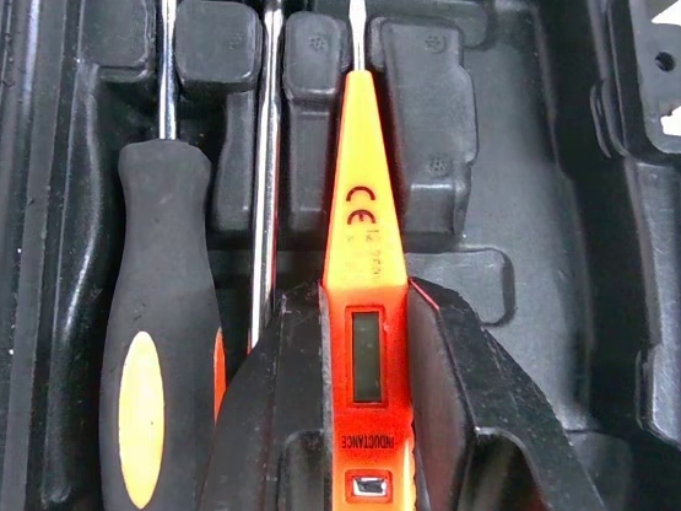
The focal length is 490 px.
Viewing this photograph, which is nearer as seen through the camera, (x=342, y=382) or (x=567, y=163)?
(x=342, y=382)

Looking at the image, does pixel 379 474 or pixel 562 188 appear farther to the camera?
pixel 562 188

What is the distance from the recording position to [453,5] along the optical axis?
0.130 meters

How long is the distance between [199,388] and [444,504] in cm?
4.7

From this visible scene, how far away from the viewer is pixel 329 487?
0.061m

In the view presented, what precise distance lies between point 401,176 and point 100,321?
6.7cm

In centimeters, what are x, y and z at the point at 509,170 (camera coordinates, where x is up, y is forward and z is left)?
(2.2, 12.5, -4.3)

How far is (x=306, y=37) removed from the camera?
0.344ft

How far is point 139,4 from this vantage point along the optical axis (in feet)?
0.334

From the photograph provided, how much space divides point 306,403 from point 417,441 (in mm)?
33

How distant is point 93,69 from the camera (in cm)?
9.7

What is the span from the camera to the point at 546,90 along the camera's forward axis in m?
0.130

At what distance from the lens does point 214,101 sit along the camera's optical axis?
10.4cm

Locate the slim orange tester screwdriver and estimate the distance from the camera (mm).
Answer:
(365,331), 92 mm

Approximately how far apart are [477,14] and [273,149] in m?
0.072

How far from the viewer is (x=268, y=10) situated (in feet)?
0.352

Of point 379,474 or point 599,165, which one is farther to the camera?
point 599,165

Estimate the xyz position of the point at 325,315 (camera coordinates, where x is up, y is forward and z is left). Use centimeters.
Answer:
(-1.1, 8.5, 0.3)
